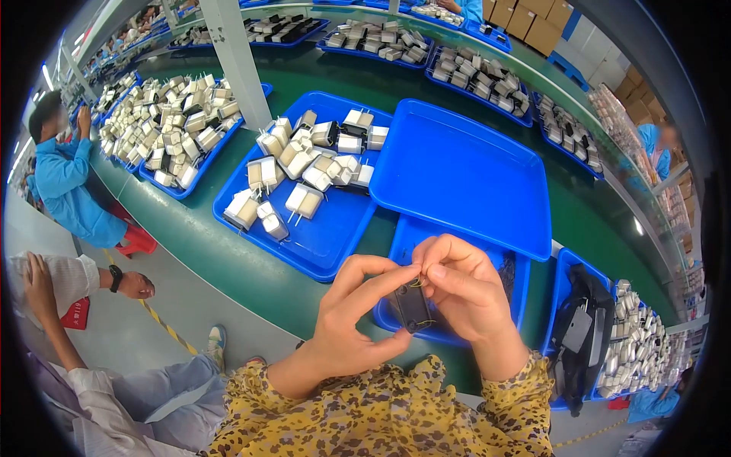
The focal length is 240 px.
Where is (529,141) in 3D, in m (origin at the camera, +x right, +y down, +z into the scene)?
(0.511, -0.277, 0.551)

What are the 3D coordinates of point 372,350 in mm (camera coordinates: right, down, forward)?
(7, 103, 184)

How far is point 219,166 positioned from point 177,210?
0.125m

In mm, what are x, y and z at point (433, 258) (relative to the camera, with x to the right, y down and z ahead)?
(58, 22, 188)

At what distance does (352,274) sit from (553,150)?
78.3 cm

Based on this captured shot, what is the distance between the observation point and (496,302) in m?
0.165

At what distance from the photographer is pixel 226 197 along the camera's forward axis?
339 mm

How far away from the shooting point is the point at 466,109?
56.8cm

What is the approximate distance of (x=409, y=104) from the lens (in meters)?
0.385

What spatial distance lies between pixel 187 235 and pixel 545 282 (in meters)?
0.684

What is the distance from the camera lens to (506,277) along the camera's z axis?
13.59 inches

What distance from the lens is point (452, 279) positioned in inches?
6.83

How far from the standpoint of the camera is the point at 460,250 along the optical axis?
19.8 centimetres

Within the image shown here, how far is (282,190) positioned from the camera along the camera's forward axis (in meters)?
0.361

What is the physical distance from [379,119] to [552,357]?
56.5cm

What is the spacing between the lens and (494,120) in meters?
0.556

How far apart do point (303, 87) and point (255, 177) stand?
1.537 feet

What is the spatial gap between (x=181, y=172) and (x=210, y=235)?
156 mm
